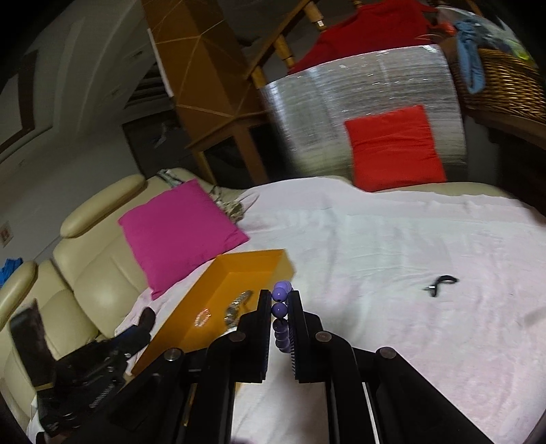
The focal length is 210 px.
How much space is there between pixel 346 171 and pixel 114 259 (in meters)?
1.18

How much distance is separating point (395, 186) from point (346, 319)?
0.64 metres

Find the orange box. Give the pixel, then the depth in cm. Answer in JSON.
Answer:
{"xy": [239, 273], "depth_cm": 52.6}

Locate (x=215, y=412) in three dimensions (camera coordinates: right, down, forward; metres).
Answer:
(-0.016, 0.047, 0.041)

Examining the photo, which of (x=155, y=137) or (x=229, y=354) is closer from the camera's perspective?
(x=229, y=354)

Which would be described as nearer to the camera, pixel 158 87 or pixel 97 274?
pixel 97 274

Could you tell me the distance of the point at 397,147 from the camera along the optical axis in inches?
27.74

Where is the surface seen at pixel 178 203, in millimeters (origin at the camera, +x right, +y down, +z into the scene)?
(-365, -141, 718)

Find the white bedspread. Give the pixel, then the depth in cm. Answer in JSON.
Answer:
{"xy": [392, 256], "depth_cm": 37.0}

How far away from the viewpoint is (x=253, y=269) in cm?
50.2

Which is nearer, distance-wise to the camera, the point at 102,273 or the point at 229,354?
the point at 229,354

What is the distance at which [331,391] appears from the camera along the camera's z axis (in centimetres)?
5.4

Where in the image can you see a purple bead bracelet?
(281, 309)

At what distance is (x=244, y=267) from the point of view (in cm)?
50.9

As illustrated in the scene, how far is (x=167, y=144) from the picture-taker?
3.77 metres

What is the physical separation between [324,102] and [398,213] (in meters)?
0.73

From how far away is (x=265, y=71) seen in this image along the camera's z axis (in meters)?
0.98

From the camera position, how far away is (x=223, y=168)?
3.819 ft

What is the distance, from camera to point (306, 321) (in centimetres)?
9.5

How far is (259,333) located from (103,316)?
80.3 centimetres
